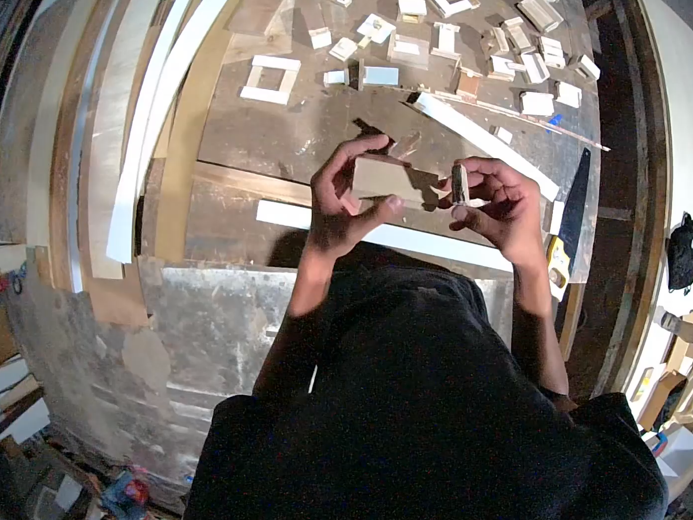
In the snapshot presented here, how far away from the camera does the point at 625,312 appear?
0.880 metres

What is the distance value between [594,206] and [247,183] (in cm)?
85.7

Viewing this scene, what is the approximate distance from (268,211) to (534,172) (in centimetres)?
60.2

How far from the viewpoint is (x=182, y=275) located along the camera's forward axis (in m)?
1.338

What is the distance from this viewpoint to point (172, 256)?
25.37 inches

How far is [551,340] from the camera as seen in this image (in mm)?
323

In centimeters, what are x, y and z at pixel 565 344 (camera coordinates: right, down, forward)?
(113.8, 45.7, 127.5)

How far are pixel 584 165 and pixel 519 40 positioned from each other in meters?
0.358

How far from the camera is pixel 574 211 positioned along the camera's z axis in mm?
601

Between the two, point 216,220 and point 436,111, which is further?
point 216,220

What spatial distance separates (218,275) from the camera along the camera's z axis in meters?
1.361

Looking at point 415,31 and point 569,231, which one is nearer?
point 415,31

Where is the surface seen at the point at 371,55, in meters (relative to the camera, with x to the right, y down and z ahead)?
(0.045, -0.440, 0.556)

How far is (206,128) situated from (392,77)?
0.422 metres

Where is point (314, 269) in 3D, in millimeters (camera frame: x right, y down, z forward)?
(-37, 11, 352)

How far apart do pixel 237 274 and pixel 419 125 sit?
105.9cm

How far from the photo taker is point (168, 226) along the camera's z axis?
62.8cm

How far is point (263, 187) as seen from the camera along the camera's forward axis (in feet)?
2.048

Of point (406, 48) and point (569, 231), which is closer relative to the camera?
point (406, 48)

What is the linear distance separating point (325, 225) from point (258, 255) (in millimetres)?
385

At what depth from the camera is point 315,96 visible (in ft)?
1.938
